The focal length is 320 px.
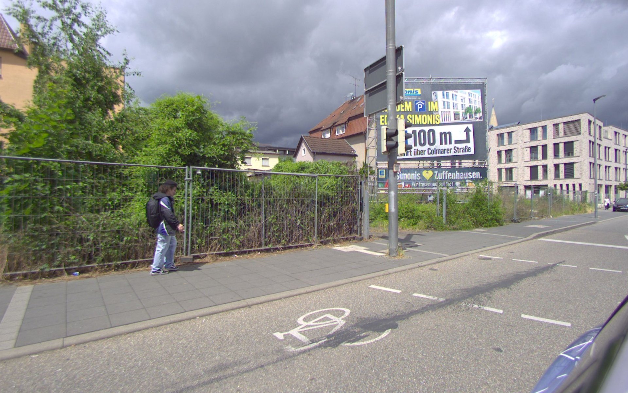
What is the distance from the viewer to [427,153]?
17241 millimetres

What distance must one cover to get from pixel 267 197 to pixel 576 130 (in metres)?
63.6

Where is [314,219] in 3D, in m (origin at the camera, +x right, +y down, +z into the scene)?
(0.13, 0.72, 9.03)

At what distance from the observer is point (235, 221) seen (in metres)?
7.83

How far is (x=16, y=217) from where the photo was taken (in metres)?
5.44

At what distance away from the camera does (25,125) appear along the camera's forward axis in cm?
609

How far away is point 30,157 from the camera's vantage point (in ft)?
17.3

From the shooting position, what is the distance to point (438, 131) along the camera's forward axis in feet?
56.4

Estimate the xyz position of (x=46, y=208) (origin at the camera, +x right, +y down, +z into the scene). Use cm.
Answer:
(-472, 27, 583)

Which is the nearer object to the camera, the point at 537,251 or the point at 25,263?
the point at 25,263

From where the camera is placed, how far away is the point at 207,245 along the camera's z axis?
7305mm

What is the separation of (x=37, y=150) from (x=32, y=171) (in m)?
0.50

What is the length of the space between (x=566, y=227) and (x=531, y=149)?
176 feet

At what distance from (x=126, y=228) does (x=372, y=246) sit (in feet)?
19.4

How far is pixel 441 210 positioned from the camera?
13.8 metres

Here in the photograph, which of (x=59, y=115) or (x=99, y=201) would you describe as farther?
(x=99, y=201)

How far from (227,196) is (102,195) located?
10.0 feet

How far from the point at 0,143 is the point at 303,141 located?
2549 centimetres

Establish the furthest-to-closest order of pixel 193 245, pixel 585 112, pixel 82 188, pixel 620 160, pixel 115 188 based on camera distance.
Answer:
1. pixel 620 160
2. pixel 585 112
3. pixel 115 188
4. pixel 82 188
5. pixel 193 245

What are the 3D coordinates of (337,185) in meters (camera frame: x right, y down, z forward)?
(0.83, -0.21, 9.87)

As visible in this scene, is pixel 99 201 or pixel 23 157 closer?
pixel 23 157

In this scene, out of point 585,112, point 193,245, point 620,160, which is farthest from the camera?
point 620,160

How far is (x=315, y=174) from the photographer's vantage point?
29.2 feet
